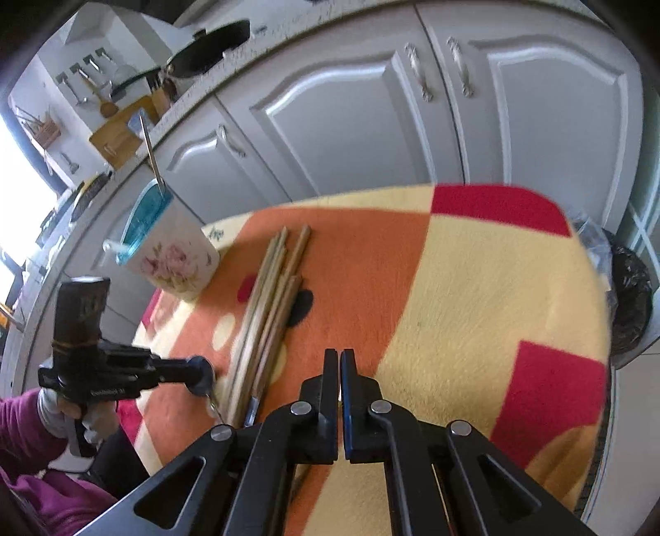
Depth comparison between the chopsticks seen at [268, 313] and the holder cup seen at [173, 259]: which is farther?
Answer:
The holder cup.
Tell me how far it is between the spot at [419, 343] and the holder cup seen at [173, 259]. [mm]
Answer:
278 mm.
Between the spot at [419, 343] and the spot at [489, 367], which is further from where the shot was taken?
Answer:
The spot at [419, 343].
